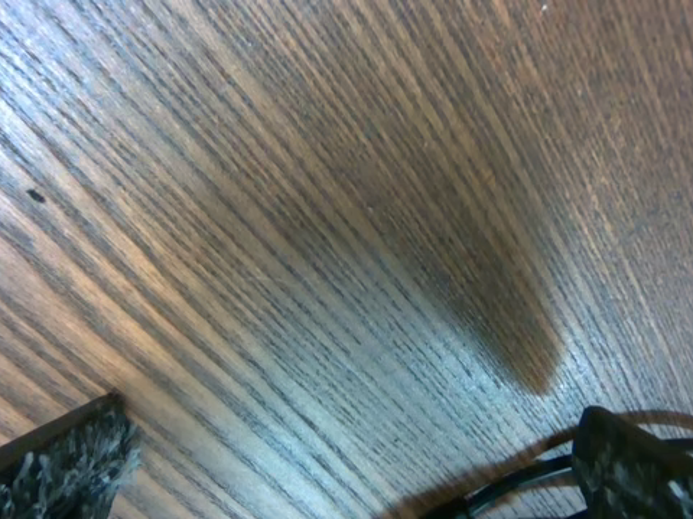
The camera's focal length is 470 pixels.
Q: Depth estimate for the surface at (212, 457), please.
A: ~105 mm
Q: How far is the surface at (599, 49) from me, looking through this camera?
A: ~70 mm
Q: Tell me the distance between the camera and the surface at (72, 195).
A: ~76 mm
